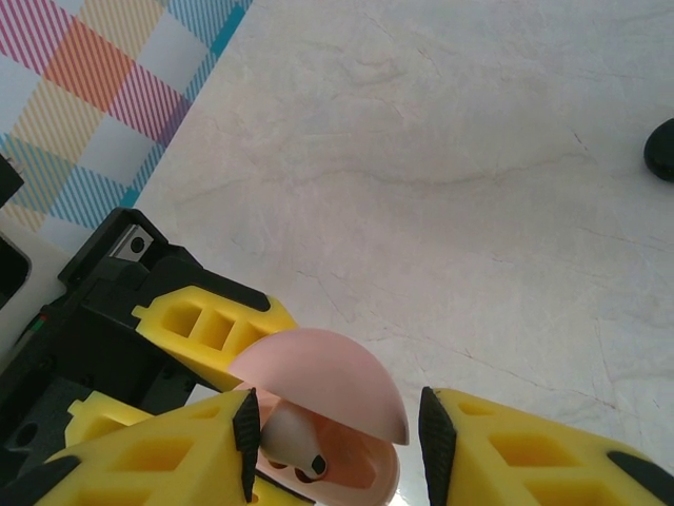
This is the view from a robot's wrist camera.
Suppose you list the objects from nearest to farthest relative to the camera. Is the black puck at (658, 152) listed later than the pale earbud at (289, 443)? yes
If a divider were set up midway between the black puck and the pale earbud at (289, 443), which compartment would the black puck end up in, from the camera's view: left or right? right
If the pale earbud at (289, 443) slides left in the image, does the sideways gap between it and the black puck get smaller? no
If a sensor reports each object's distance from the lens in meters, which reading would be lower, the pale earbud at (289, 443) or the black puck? the pale earbud
